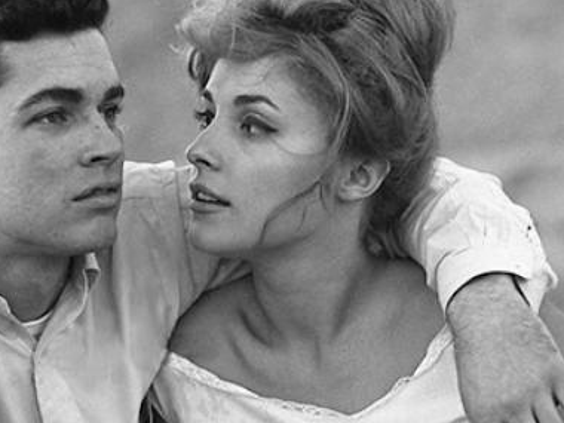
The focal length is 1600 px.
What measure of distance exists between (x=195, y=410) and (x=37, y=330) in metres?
0.27

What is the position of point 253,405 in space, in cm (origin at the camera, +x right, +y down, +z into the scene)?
(-4, 28, 229)

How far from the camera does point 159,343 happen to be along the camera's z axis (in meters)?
2.35

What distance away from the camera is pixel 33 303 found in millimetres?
2232

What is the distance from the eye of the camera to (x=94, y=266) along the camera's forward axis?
2277 mm

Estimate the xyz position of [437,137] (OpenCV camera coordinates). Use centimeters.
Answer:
(23, -11, 236)

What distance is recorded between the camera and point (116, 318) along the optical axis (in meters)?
2.31

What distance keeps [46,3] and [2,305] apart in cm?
42

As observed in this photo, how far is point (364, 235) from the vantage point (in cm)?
238

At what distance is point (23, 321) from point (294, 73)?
1.69ft

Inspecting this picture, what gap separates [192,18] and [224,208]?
306mm

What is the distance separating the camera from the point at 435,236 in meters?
2.25

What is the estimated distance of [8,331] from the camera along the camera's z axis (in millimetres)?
2176

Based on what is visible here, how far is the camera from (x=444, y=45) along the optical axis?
2303 mm

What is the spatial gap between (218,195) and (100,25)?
311 millimetres

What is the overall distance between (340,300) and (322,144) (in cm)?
24

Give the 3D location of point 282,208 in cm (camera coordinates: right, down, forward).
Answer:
(0, 0, 223)

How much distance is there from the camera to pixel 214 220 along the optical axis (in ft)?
7.25
